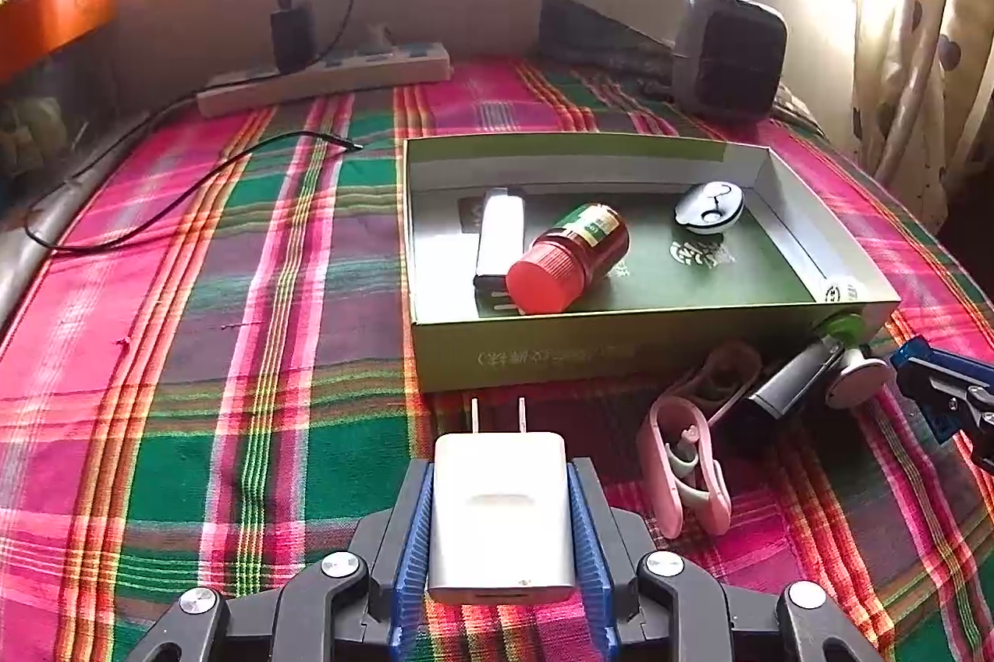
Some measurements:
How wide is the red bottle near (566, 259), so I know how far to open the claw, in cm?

About 2.9 cm.

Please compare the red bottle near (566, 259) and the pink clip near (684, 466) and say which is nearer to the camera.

The pink clip.

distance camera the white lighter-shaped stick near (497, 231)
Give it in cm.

About 22.4 cm.

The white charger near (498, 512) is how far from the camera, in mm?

About 105 mm.

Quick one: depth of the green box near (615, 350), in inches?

About 6.8 in.

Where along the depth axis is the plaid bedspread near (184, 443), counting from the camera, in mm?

About 155 mm.

